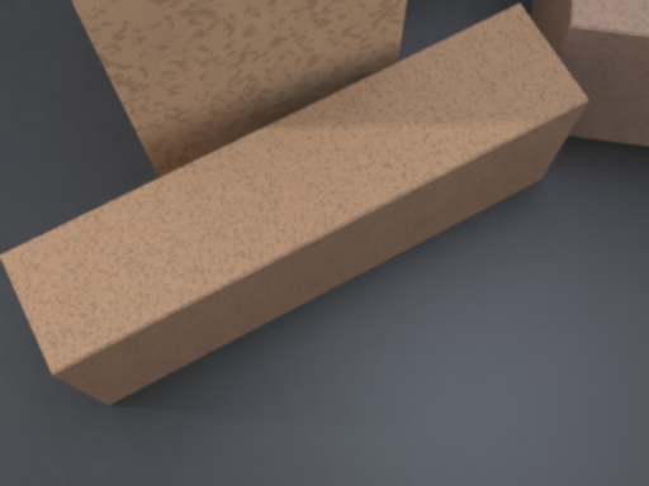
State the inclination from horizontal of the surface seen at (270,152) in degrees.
Roughly 0 degrees

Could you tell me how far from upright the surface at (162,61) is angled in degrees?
Roughly 0 degrees

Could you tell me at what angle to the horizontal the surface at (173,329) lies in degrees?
Roughly 90 degrees

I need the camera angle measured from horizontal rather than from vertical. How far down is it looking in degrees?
Roughly 72 degrees

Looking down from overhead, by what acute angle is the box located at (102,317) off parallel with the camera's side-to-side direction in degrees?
Roughly 28 degrees

